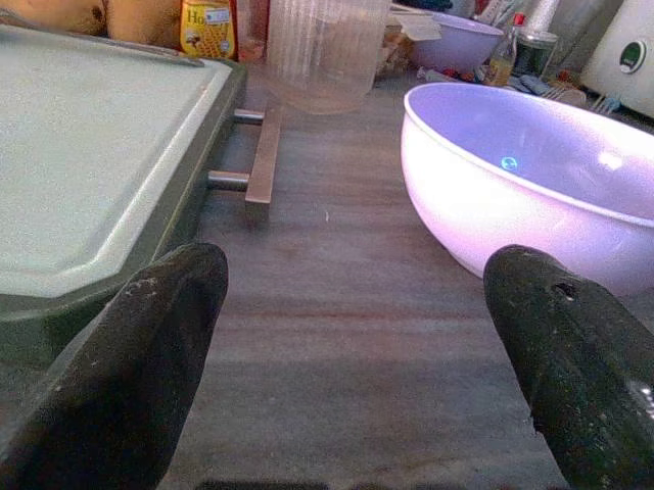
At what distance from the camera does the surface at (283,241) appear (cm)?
Approx. 17.8 cm

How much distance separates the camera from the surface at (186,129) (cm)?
Approx. 20.7 cm

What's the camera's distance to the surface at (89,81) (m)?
Approx. 0.238 m

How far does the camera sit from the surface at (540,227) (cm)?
Approx. 12.6 cm

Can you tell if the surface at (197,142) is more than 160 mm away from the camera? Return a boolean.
True

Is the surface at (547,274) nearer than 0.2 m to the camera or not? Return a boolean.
True

